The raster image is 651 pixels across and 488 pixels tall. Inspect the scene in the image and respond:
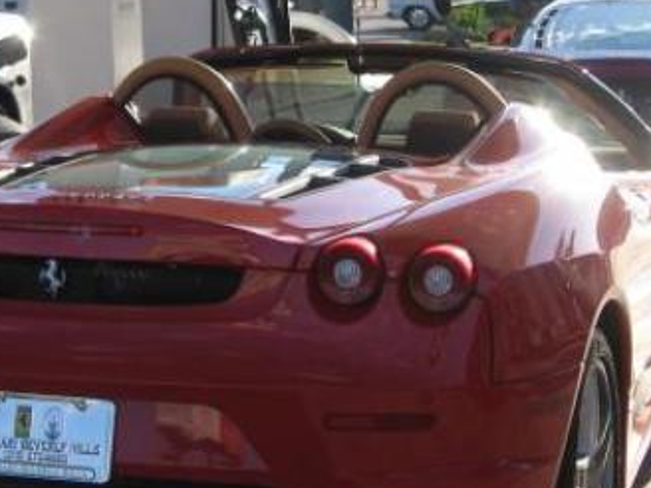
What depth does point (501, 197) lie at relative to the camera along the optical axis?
4208 mm

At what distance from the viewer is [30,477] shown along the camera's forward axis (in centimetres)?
391

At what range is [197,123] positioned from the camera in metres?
5.31

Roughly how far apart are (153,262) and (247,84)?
6.75 ft

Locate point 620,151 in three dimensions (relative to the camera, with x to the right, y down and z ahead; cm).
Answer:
(90, -28, 590)

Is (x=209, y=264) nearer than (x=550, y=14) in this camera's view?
Yes

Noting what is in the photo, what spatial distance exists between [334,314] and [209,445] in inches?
14.1

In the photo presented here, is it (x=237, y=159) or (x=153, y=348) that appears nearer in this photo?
(x=153, y=348)

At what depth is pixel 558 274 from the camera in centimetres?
412

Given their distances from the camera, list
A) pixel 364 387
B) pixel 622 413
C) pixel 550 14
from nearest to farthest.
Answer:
pixel 364 387 < pixel 622 413 < pixel 550 14

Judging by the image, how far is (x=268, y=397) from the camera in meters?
3.80

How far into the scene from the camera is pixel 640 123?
18.6ft

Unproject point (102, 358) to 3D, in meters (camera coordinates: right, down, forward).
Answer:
(-0.45, 0.23, 3.87)

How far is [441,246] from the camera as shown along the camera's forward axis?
3912mm

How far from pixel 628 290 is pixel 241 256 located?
1191 mm

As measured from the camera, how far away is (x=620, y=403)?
15.2 feet

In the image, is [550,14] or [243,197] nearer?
[243,197]

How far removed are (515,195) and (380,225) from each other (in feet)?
1.32

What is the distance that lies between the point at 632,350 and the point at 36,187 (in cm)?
150

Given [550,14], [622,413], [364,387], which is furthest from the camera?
[550,14]

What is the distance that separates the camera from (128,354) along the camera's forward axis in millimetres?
3861

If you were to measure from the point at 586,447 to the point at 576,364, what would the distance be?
36cm

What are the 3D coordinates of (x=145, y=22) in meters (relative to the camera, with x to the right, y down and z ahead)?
(-1.35, -1.66, 14.44)
